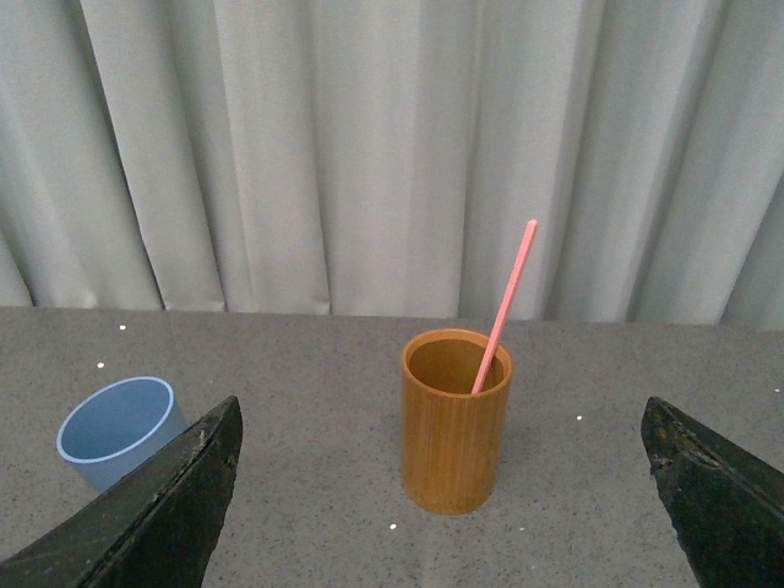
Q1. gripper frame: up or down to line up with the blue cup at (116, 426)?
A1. Down.

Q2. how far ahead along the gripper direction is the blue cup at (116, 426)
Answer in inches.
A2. 7.9 in.

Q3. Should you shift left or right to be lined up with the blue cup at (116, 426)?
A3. Left.

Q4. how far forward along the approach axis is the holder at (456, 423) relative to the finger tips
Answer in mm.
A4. 178 mm.

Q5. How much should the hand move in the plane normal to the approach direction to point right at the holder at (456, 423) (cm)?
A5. Right 3.6 cm, down 17.7 cm.

